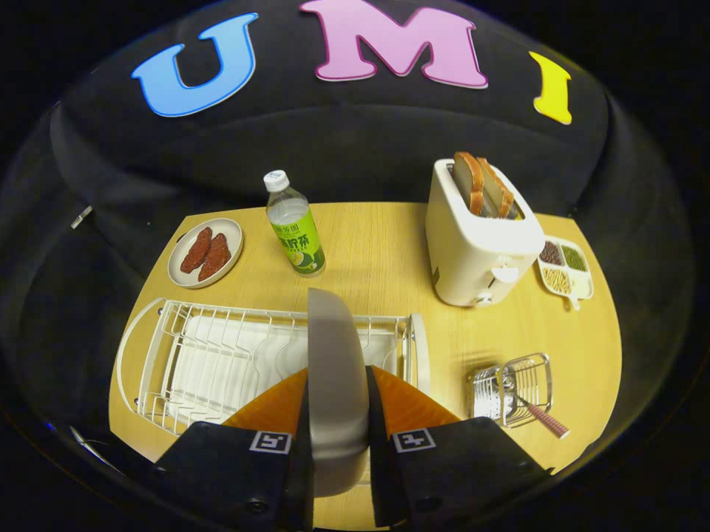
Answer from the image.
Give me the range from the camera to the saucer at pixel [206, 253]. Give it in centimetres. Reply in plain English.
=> From the lens, the saucer at pixel [206, 253] is about 45.6 centimetres away.
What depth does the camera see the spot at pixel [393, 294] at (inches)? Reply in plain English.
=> The spot at pixel [393, 294] sits 15.2 inches from the camera.
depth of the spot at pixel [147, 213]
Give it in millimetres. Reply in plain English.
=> From the lens, the spot at pixel [147, 213] is about 589 millimetres away.
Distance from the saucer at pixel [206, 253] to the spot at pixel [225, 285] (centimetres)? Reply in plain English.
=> The actual distance between the spot at pixel [225, 285] and the saucer at pixel [206, 253] is close to 11.3 centimetres.
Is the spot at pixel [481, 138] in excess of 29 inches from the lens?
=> no
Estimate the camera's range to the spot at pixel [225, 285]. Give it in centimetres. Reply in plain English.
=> The estimated depth of the spot at pixel [225, 285] from the camera is 41.6 centimetres.
